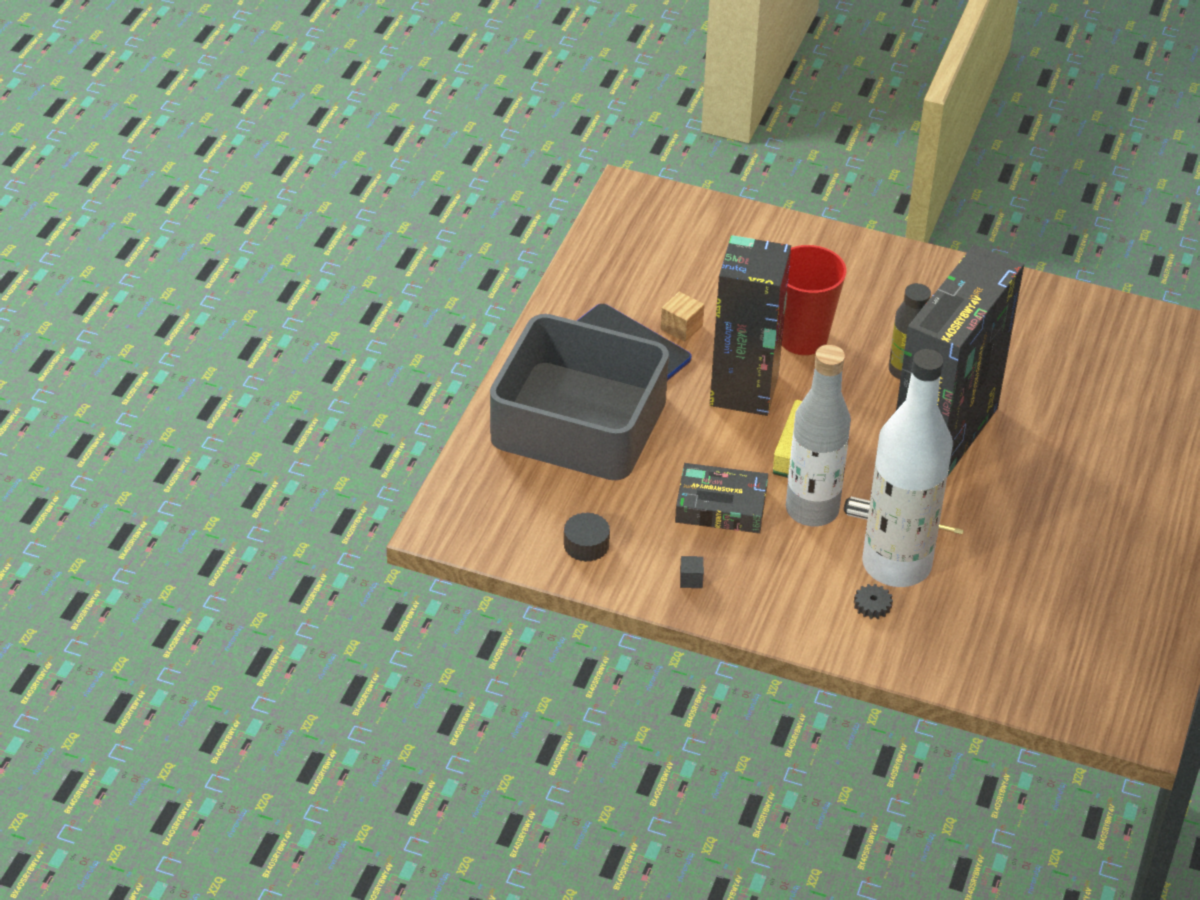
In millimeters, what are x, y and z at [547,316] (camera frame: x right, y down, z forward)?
(-60, -153, 2972)

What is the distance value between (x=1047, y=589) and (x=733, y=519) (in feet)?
1.139

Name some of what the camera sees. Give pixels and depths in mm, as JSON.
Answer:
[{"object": "box", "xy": [721, 498], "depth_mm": 2838}, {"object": "gear", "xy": [873, 601], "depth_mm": 2758}]

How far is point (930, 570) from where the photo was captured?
2804mm

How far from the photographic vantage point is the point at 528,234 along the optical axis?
15.084 feet

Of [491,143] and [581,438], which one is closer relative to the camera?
[581,438]

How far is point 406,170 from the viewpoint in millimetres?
4717

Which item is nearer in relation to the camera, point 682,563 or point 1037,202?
point 682,563

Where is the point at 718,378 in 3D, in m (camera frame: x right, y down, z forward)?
(0.135, -0.081, 2.946)

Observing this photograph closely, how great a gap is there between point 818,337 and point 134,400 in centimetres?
162.0

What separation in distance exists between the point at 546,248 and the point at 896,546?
6.321 ft

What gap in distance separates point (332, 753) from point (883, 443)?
1365mm

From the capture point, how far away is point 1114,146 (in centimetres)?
481.2

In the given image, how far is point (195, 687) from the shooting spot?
12.631 feet

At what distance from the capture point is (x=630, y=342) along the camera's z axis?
9.685 ft

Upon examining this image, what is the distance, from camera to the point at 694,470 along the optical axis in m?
2.868

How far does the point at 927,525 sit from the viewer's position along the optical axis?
8.953 feet

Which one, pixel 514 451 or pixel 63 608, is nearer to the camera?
pixel 514 451
